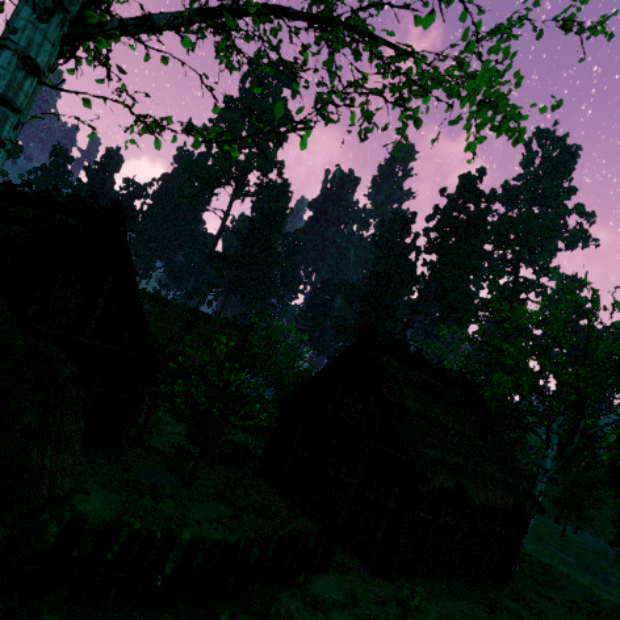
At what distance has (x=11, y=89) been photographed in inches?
195

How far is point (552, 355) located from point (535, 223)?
98.2 ft

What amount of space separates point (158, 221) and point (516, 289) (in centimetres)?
6141

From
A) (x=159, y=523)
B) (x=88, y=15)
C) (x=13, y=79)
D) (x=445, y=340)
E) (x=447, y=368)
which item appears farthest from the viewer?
(x=445, y=340)

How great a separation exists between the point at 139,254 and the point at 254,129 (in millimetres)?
30614

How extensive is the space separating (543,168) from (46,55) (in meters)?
77.9

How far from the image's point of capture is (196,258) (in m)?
78.2

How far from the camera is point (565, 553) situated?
35.5 meters

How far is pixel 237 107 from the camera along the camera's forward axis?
70.8m

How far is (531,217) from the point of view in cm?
5981

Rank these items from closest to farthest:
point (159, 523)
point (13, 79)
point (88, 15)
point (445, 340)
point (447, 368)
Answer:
point (13, 79) → point (88, 15) → point (159, 523) → point (447, 368) → point (445, 340)

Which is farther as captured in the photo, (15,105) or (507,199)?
(507,199)

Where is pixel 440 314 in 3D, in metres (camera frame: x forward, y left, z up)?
(68.08, -20.22, -1.01)

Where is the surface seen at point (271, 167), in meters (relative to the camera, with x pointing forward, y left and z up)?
(69.83, 6.59, 22.80)

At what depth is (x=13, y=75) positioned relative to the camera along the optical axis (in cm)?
497

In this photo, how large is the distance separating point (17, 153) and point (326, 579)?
78938 mm

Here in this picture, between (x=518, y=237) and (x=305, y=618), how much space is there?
64.1 meters

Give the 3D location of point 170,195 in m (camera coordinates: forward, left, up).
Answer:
(77.08, 25.91, 20.81)

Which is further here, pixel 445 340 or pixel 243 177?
pixel 445 340

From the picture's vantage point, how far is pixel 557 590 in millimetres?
19173

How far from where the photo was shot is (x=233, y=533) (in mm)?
11584

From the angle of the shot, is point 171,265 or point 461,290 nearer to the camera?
point 461,290

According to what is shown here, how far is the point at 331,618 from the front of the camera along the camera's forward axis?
910 centimetres
